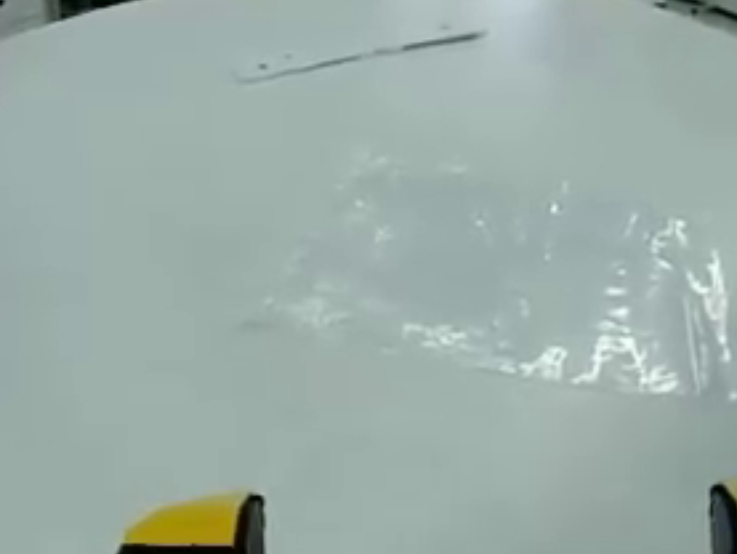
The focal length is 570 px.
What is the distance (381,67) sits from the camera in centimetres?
53.9

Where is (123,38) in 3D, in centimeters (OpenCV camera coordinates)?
(-36.9, -32.7, 70.2)

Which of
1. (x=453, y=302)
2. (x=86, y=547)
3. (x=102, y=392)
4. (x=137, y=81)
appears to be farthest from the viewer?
(x=137, y=81)

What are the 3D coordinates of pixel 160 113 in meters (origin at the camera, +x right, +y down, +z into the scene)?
(-0.197, -0.144, 0.477)

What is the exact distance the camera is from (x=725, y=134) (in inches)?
16.50

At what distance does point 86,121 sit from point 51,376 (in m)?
0.33

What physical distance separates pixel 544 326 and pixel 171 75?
1.593 ft

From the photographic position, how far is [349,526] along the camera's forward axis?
192 mm

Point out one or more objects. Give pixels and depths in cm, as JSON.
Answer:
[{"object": "thin flat strip", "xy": [355, 54], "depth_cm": 57.2}, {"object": "zip bag", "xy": [506, 280], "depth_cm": 28.9}]

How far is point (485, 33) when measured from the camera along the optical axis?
628 millimetres

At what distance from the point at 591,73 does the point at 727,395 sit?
0.42m

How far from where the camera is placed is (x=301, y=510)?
198 millimetres

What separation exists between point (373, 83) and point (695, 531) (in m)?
0.45

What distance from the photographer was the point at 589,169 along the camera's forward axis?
1.224 ft

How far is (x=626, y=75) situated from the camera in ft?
1.71

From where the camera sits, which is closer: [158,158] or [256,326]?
[256,326]

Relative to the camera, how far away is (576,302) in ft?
0.89

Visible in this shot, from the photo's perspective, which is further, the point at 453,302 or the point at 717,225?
the point at 717,225
